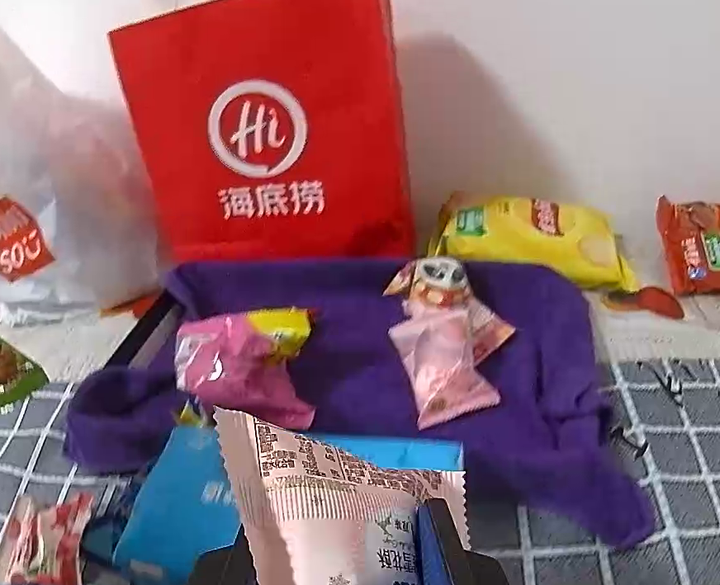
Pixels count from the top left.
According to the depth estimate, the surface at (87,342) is 0.44 m from the camera.
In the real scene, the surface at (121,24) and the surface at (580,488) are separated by 0.61 m, point to point.
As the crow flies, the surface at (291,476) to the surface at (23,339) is 0.51 m.
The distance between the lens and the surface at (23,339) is 0.47 m.
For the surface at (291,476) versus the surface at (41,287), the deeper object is the surface at (41,287).
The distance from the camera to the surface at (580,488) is 0.23 m.
